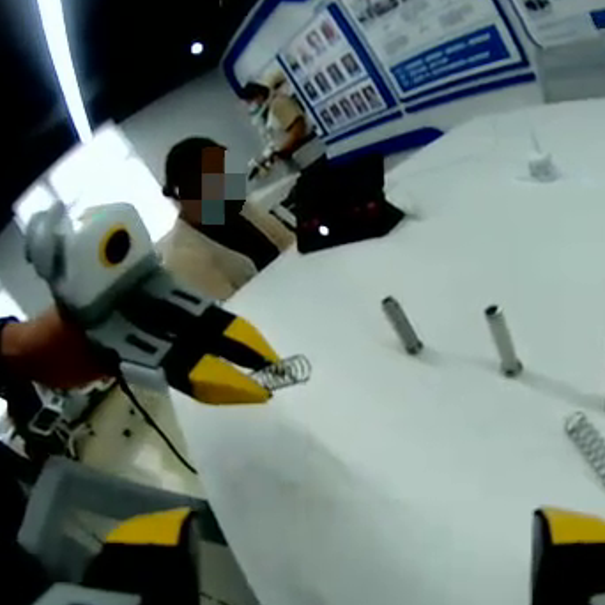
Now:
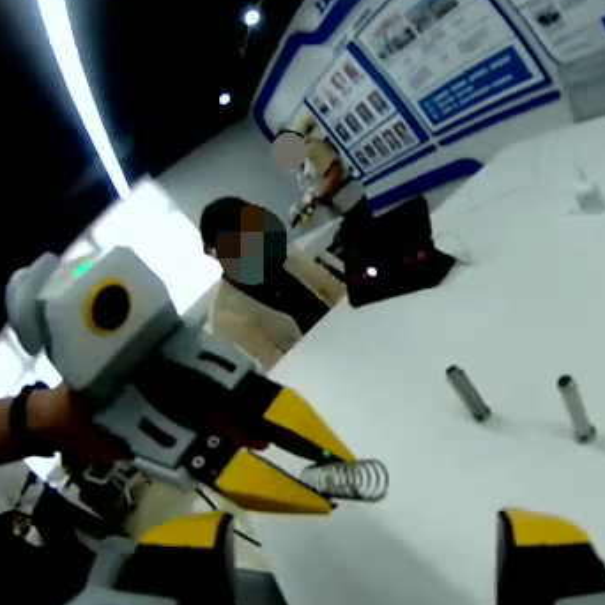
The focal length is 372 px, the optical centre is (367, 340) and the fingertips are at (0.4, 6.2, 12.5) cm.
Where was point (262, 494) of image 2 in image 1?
[221, 382]
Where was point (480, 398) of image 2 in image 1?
[413, 333]
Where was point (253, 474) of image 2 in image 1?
[215, 370]
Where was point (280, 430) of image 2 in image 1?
[234, 343]
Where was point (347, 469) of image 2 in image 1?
[280, 367]
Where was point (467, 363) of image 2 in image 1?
[402, 297]
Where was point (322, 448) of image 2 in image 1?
[265, 357]
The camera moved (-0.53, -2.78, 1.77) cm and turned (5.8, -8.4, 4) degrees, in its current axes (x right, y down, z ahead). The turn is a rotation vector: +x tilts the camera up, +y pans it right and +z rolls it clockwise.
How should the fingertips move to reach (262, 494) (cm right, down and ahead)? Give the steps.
In image 1: (221, 382)
Lens distortion: too large to triangulate
Estimated depth ~ 13.6 cm
Right of the camera ~ -4.2 cm
Down from the camera ~ 6.2 cm
From the fingertips = (right, down, depth) - fingertips = (-4.2, 6.2, 13.6) - (0.4, 6.2, 12.5) = (-4.6, 0.0, 1.1) cm
Is that point where the fingertips would close? maybe
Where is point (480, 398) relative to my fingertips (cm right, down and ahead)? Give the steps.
In image 1: (413, 333)
Lens distortion: too large to triangulate
Estimated depth ~ 29.3 cm
Right of the camera ~ 9.3 cm
Down from the camera ~ 4.8 cm
From the fingertips = (right, down, depth) - fingertips = (9.3, 4.8, 29.3) - (0.4, 6.2, 12.5) = (8.9, -1.4, 16.8) cm
Is that point where the fingertips would close? no
